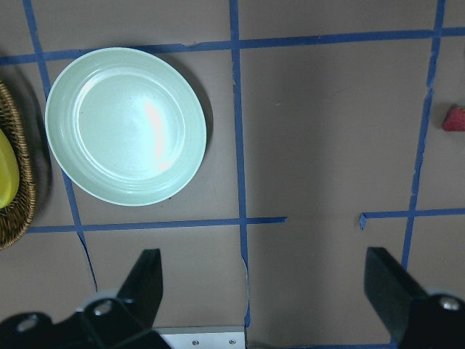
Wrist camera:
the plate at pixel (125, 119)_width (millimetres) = 195
